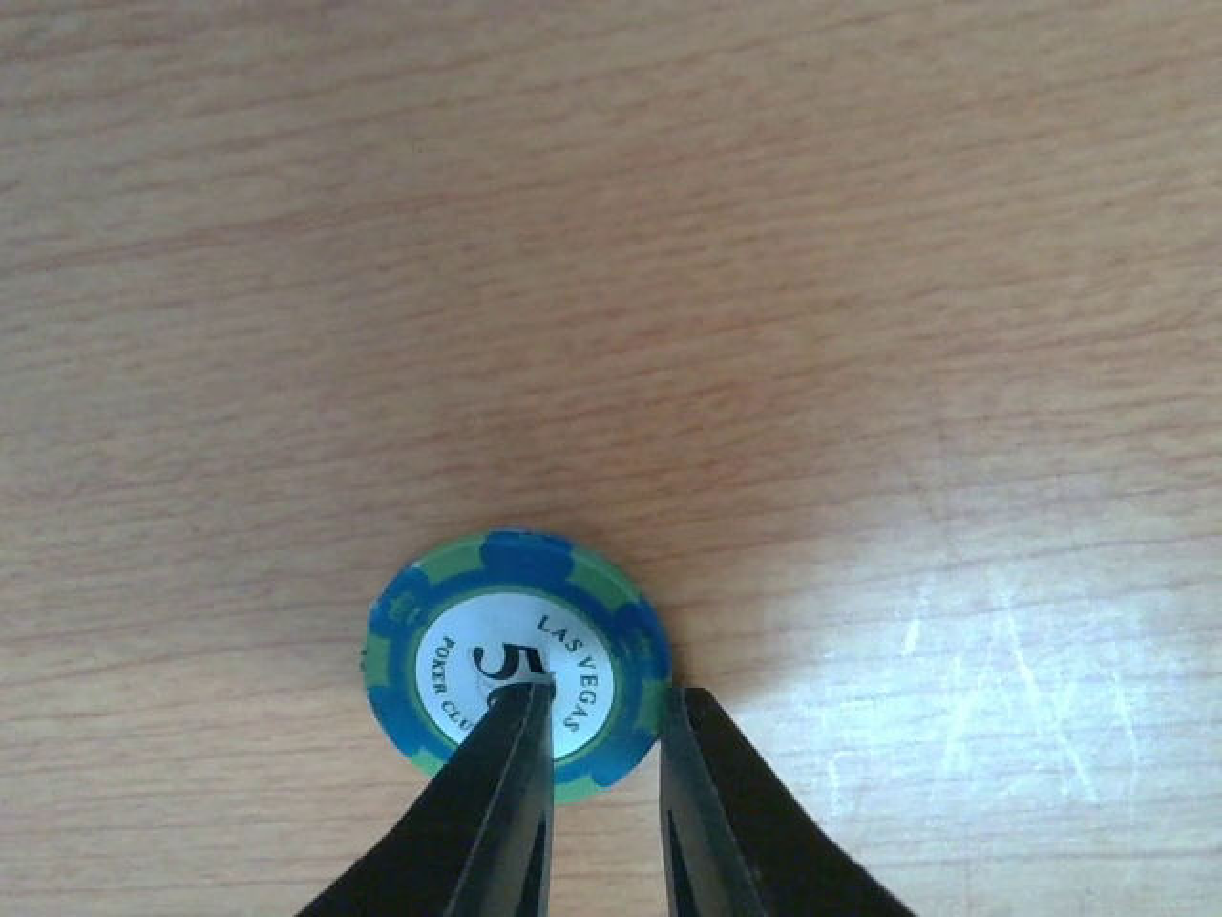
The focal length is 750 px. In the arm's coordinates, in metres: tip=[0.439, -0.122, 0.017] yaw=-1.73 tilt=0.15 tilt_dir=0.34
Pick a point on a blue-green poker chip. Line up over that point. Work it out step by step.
Blue-green poker chip: pixel (503, 606)
Spot straight below the gripper: (609, 728)
Offset right in the image ≈ -0.013 m
Offset up in the image ≈ 0.017 m
Image right, in the arm's axes = (cos(yaw), sin(yaw)) = (cos(-1.73), sin(-1.73)) = (-0.159, -0.987)
Image up, in the arm's axes = (-sin(yaw), cos(yaw)) = (0.987, -0.159)
Move = offset right · image right + offset up · image up = -0.013 · (-0.159, -0.987) + 0.017 · (0.987, -0.159) = (0.019, 0.010) m
Goal = tip + move = (0.439, -0.122) + (0.019, 0.010) = (0.458, -0.112) m
Length of the move = √(0.019² + 0.010²) = 0.021 m
Already lined up (within 0.02 m)? 0.021 ≥ 0.02, so no
